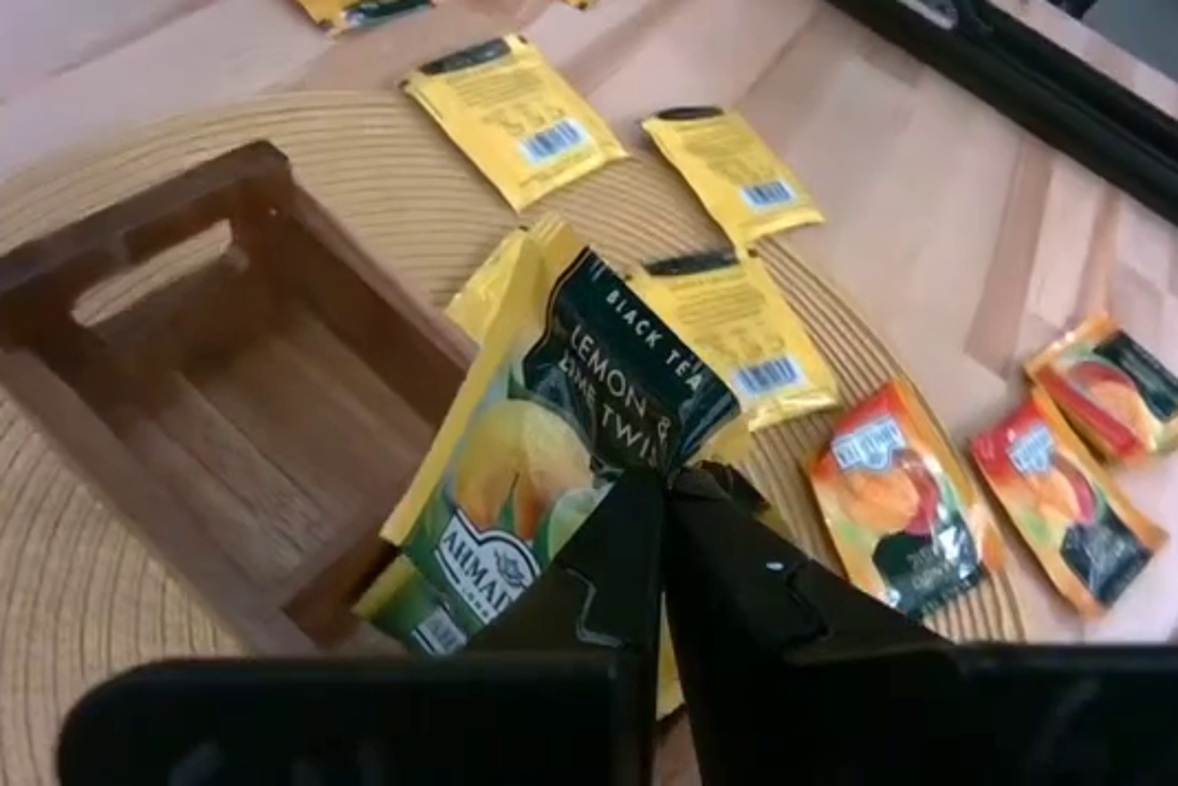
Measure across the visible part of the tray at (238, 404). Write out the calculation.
Actual size ≈ 7.8 cm
Edge pixels: (124, 518), (379, 265)
Apparent size = √((379 - 124)² + (518 - 265)²) = 359 px
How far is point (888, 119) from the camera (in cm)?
38.2
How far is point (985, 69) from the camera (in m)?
0.416
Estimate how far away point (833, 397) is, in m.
0.262
